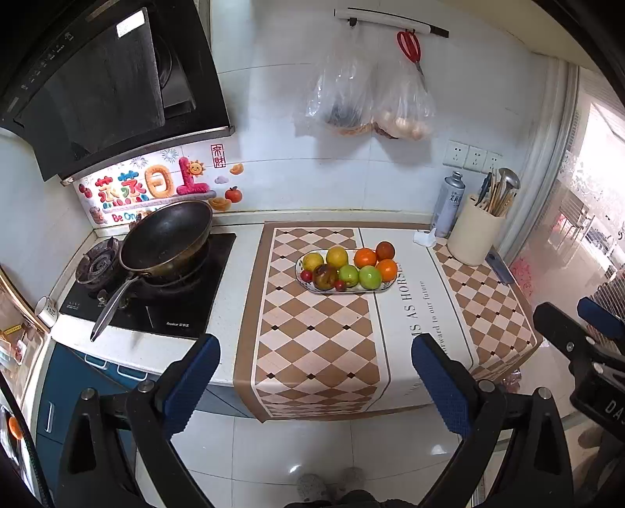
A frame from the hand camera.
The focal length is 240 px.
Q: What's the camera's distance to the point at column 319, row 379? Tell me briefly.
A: The range from the camera to the point at column 319, row 379 is 45.6 centimetres.
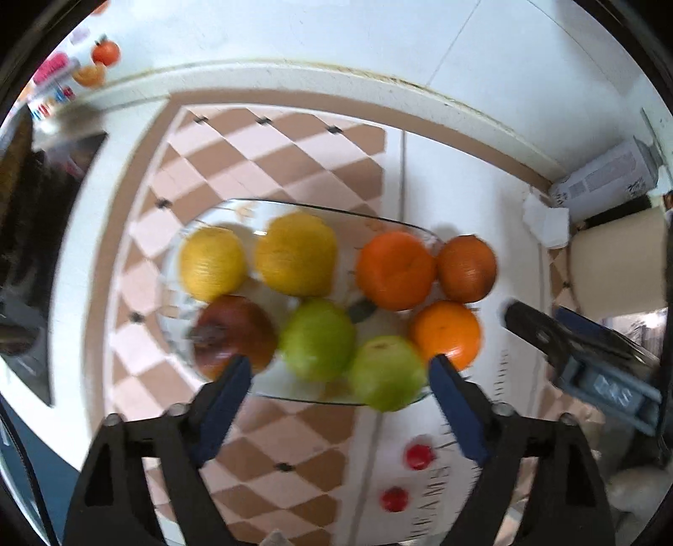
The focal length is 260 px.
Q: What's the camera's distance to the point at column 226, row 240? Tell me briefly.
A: The range from the camera to the point at column 226, row 240 is 17.0 centimetres.
